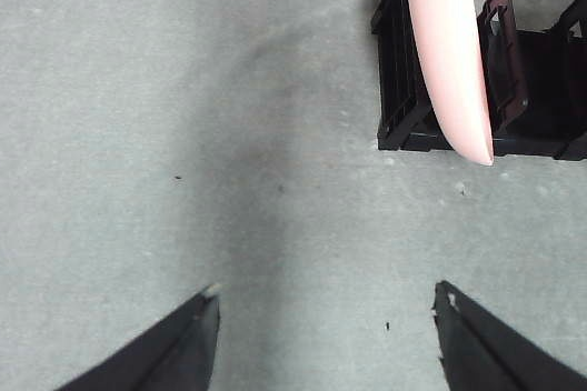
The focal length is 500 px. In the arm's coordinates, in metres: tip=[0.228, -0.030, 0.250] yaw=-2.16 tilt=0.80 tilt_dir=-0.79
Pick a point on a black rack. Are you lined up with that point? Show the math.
Black rack: at (548, 78)
Spot straight below the gripper: (260, 364)
Gap right in the picture ≈ 0.233 m
Gap up in the picture ≈ 0.233 m
Picture right, in the arm's axes = (cos(yaw), sin(yaw)) = (cos(-2.16), sin(-2.16)) = (-0.556, -0.831)
Picture up, in the arm's axes = (-sin(yaw), cos(yaw)) = (0.831, -0.556)
Move = gap right * picture right + gap up * picture up = 0.233 * (-0.556, -0.831) + 0.233 * (0.831, -0.556) = (0.064, -0.323) m
New position = tip + move = (0.228, -0.030) + (0.064, -0.323) = (0.292, -0.353) m
Length of the move = sqrt(0.064^2 + (-0.323)^2) = 0.329 m
Lined up (within 0.02 m)? 0.329 >= 0.02, so no
